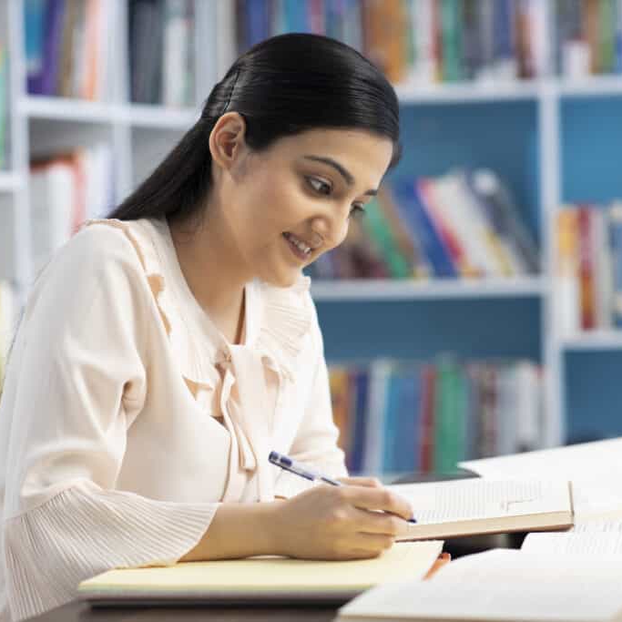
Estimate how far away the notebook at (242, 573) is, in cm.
220.7
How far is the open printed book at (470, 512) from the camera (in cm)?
276.7
